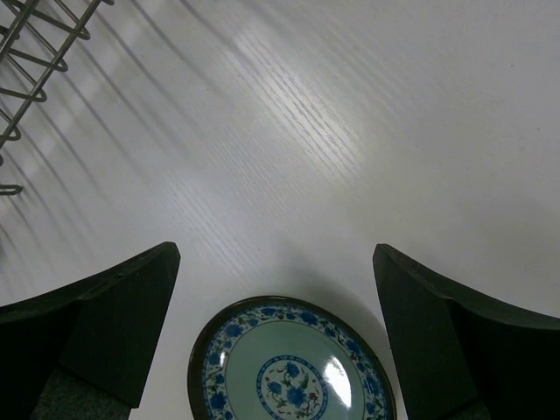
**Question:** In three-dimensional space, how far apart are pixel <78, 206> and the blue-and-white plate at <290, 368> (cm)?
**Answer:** Roughly 22.5 cm in a straight line.

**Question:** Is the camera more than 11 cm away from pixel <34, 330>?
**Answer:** No

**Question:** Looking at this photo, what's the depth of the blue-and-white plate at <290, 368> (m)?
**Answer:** It's roughly 0.246 m from the lens.

